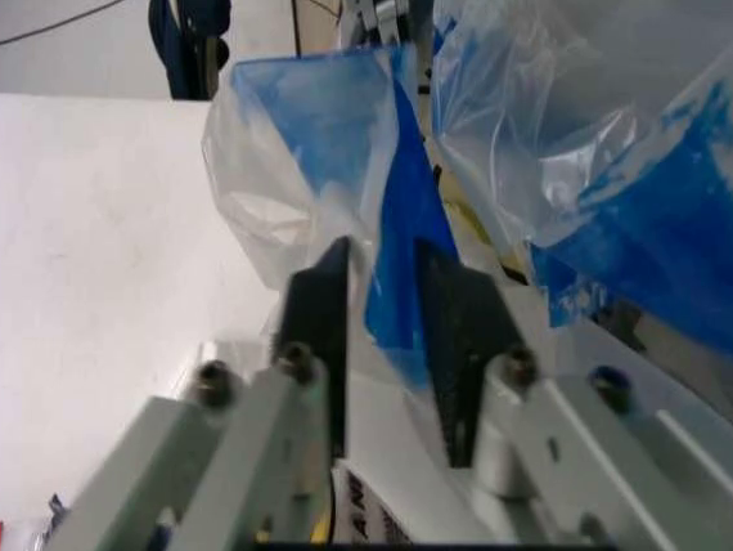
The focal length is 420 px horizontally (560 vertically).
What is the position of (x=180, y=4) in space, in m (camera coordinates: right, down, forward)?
(-0.469, -0.513, 1.028)

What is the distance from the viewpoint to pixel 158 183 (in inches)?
23.44

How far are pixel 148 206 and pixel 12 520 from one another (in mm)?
313

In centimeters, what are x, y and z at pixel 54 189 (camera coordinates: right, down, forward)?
(-43.3, -8.9, 55.8)

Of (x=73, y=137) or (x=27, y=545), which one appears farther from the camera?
(x=73, y=137)

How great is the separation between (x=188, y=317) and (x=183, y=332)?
0.016 m

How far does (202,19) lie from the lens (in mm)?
1029

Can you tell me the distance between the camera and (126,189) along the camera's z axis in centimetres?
58.1

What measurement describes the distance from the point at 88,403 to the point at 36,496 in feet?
0.253

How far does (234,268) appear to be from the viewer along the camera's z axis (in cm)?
55.4

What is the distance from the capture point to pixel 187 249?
554 millimetres

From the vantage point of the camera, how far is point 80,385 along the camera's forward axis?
0.453m

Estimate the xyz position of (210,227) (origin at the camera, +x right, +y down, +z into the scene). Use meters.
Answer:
(-0.218, -0.050, 0.577)

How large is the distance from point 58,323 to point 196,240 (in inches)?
6.91

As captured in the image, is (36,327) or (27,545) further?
(36,327)

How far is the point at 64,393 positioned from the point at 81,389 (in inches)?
0.65

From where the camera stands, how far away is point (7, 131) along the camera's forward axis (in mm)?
585

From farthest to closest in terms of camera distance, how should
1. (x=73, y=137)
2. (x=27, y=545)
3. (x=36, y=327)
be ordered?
(x=73, y=137)
(x=36, y=327)
(x=27, y=545)

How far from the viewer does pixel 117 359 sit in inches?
18.60

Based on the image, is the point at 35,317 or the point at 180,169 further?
the point at 180,169

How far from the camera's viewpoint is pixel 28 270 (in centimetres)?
50.0

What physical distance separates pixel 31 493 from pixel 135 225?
0.867 feet

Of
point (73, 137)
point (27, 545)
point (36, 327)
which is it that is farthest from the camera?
point (73, 137)
